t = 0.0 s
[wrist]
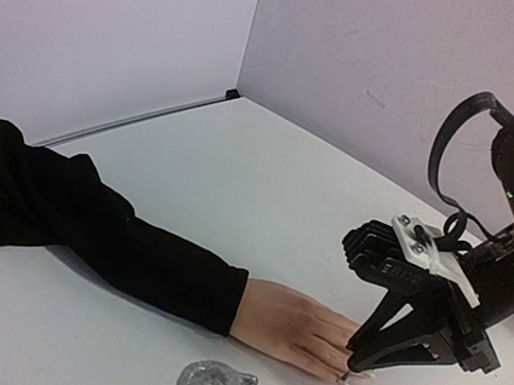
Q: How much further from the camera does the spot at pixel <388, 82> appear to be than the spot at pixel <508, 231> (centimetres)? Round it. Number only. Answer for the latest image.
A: 45
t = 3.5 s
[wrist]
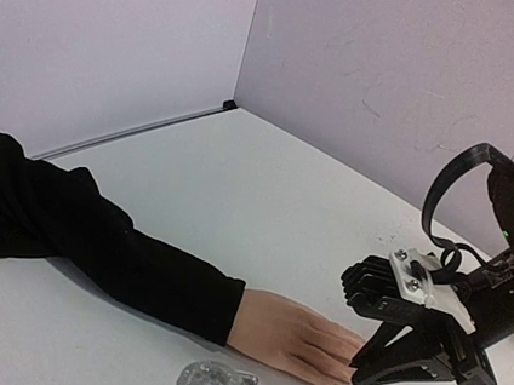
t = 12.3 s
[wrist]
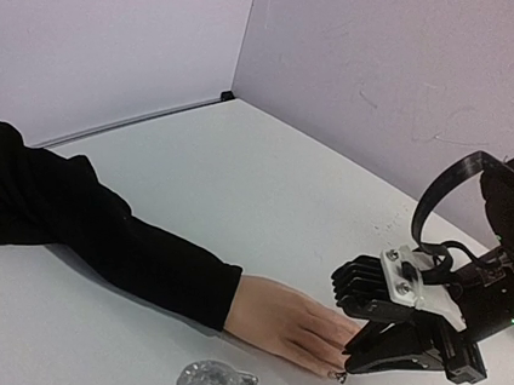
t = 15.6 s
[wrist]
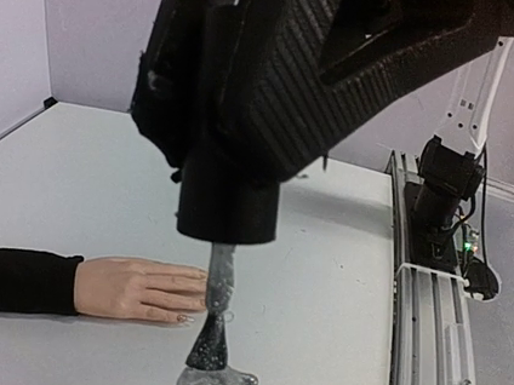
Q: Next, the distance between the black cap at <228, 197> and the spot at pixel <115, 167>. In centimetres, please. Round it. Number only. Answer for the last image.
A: 62
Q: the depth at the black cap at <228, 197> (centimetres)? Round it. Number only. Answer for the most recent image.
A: 6
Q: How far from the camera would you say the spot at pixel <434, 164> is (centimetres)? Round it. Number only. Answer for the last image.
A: 51
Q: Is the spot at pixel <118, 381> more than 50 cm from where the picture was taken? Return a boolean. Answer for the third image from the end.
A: false
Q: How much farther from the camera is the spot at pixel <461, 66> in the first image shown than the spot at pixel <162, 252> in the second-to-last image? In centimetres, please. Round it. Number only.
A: 24
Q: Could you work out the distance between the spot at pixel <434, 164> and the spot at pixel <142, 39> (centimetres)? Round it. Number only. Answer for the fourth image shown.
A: 58
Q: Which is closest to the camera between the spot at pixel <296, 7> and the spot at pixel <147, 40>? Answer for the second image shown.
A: spot at pixel <147, 40>
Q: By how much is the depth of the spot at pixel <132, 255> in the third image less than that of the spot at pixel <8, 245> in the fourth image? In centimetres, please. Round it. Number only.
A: 9
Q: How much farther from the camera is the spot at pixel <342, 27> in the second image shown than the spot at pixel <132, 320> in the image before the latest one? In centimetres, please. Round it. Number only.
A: 36
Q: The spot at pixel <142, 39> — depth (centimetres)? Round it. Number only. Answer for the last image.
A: 75
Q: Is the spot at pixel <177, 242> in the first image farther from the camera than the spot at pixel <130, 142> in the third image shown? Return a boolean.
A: false
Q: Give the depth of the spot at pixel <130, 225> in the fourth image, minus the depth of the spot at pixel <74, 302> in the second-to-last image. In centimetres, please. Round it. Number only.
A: 17
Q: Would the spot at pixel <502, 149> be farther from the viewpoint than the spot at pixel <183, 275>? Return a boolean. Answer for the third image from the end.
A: true
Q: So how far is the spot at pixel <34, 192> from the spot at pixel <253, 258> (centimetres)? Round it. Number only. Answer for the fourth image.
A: 34
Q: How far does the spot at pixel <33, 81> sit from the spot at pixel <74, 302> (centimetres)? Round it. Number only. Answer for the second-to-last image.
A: 35
